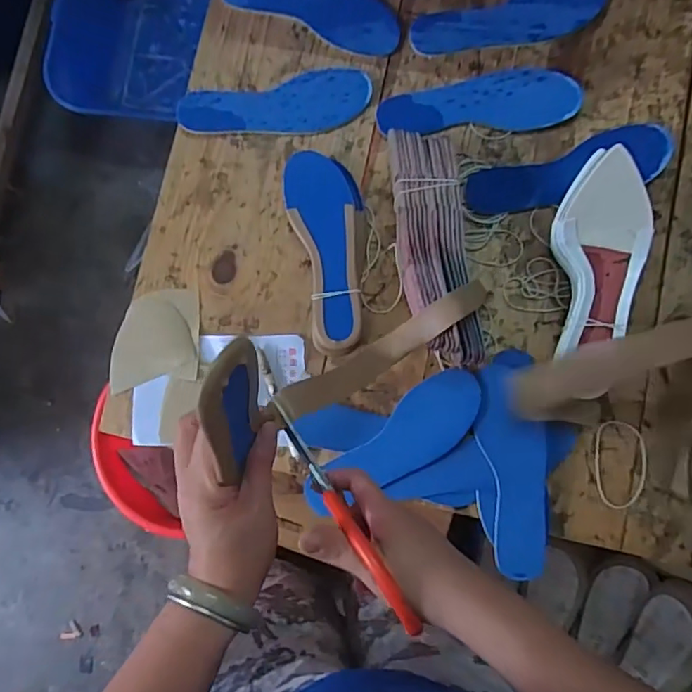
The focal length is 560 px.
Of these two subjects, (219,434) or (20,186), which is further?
(20,186)

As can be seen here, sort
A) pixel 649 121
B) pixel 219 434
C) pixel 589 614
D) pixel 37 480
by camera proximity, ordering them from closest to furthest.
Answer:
pixel 219 434 < pixel 649 121 < pixel 589 614 < pixel 37 480

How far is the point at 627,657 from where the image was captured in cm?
95.4

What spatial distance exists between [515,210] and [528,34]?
0.23 m

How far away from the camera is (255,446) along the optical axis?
390 mm

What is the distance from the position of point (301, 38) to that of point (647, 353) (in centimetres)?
54.8

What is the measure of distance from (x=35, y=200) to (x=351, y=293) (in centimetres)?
118.9

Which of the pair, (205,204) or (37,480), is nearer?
(205,204)

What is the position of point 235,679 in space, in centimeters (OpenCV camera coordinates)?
(-11.6, 34.7, 57.8)

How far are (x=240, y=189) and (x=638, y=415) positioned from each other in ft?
1.74

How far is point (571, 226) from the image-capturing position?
573mm

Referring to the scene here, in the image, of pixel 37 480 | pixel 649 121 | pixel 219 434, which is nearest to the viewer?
pixel 219 434

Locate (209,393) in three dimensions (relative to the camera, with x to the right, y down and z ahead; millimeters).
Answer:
(-70, 24, 282)

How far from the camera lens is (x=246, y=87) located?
69.5 cm

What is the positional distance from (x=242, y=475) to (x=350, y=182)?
1.314ft

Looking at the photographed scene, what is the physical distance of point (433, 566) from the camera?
35.9cm

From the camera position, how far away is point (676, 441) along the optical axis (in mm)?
613

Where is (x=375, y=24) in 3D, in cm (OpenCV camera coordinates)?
(3.6, -40.3, 69.9)

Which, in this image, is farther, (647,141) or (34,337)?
(34,337)

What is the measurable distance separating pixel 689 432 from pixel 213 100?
0.67 metres

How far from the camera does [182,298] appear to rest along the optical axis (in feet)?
2.17

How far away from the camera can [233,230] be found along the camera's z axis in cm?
67.2

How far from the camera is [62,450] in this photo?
1.39 meters
